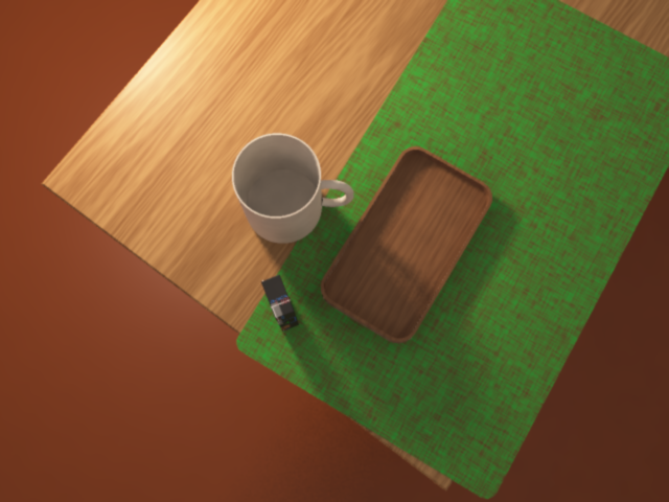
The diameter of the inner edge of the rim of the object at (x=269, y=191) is 4 inches.
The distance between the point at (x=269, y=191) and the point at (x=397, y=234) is 7 inches.
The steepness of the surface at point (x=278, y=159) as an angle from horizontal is 90°.
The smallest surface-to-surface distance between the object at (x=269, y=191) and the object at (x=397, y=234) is 1 inch.
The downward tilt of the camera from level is 77°.
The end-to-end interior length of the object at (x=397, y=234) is 9 inches.
